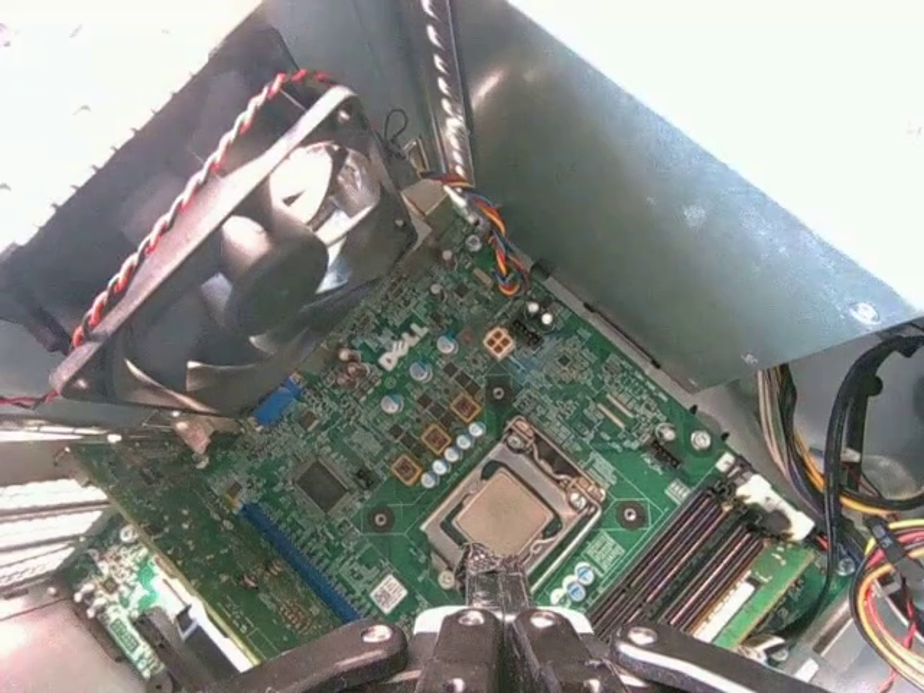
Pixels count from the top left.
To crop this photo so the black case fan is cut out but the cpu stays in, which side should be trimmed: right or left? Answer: Left
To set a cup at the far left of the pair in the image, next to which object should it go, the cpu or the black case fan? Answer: The black case fan
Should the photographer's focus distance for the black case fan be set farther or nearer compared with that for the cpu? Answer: Nearer
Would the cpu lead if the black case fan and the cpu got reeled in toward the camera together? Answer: No
